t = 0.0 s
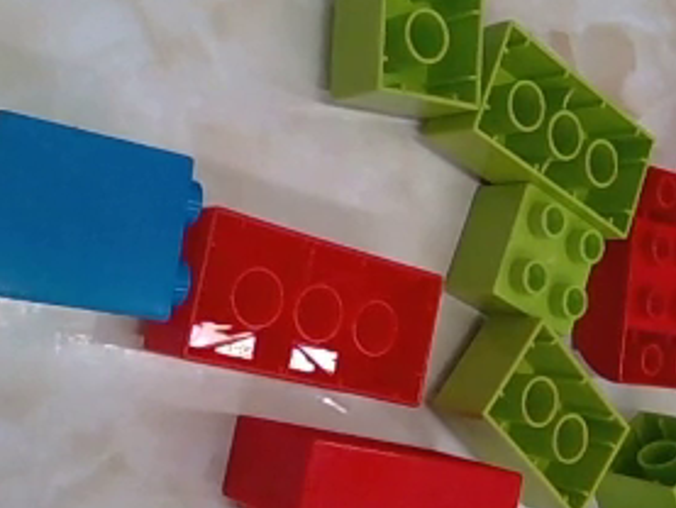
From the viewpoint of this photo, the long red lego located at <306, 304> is 21 centimeters away.
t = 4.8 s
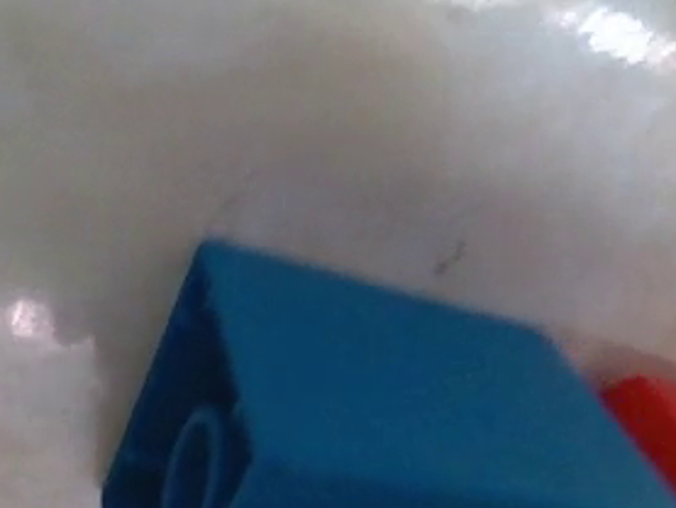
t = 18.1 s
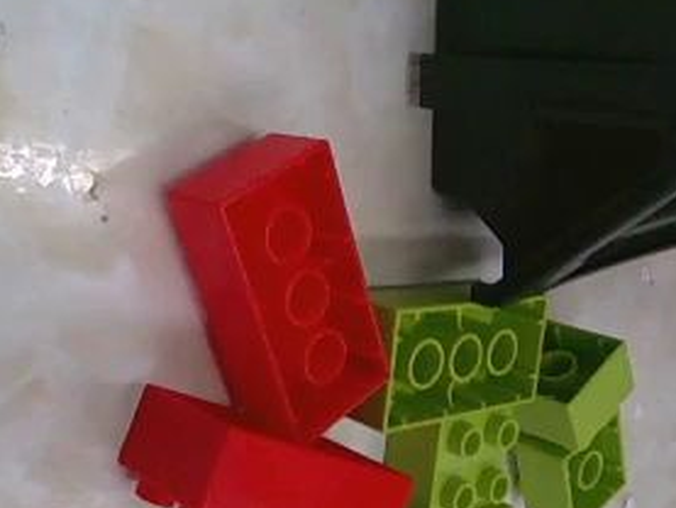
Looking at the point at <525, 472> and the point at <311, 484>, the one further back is the point at <525, 472>.
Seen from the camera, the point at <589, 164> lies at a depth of 22 centimeters.
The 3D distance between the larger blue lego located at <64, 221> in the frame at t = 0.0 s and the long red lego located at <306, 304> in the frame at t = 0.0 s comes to 6 centimeters.
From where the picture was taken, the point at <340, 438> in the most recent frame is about 26 centimeters away.
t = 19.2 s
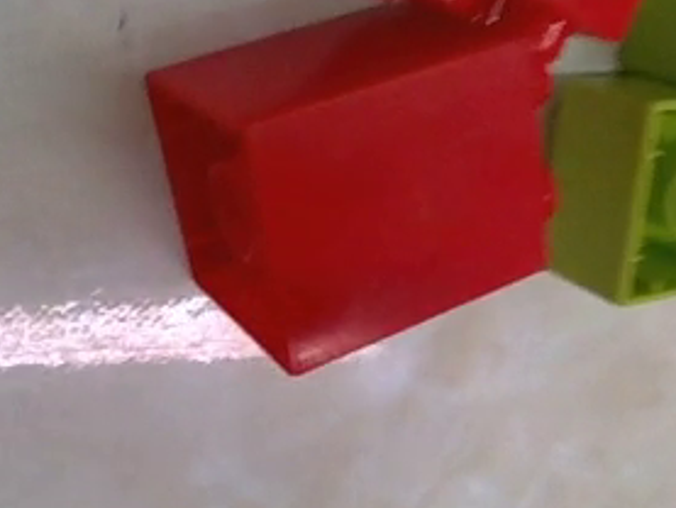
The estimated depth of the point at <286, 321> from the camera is 11 centimeters.
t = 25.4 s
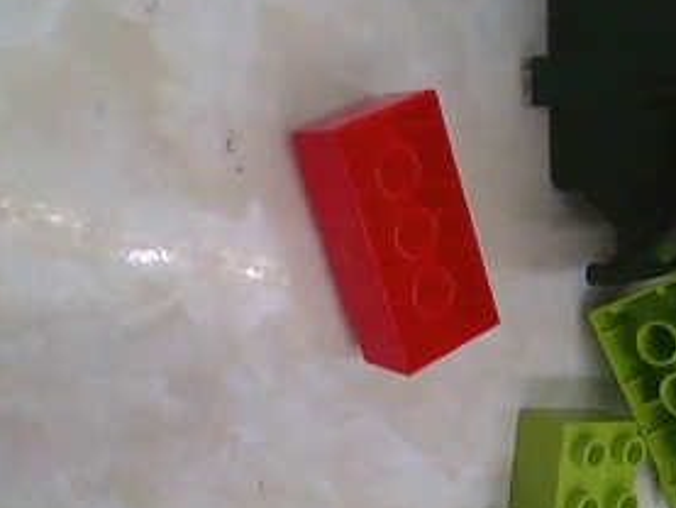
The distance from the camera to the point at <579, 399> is 30 centimeters.
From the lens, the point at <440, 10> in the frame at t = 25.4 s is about 26 centimeters away.
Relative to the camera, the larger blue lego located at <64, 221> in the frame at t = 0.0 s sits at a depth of 17 centimeters.
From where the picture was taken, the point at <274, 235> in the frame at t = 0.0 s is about 20 centimeters away.
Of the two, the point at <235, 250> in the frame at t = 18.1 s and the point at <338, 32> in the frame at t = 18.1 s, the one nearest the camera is the point at <235, 250> in the frame at t = 18.1 s.
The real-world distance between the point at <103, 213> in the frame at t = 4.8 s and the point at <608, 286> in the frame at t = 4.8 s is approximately 5 centimeters.
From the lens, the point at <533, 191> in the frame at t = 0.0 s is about 25 centimeters away.
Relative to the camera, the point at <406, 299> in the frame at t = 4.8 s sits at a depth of 9 centimeters.
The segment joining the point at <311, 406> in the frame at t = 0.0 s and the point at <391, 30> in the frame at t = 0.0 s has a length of 9 centimeters.
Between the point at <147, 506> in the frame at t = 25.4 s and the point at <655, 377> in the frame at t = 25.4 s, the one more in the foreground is the point at <147, 506> in the frame at t = 25.4 s.
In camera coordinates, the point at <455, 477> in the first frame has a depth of 22 centimeters.
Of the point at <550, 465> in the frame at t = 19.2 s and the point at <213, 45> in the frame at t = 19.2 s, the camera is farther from the point at <550, 465> in the frame at t = 19.2 s.
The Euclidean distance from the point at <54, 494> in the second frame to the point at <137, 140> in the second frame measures 4 centimeters.
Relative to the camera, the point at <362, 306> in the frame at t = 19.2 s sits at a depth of 11 centimeters.
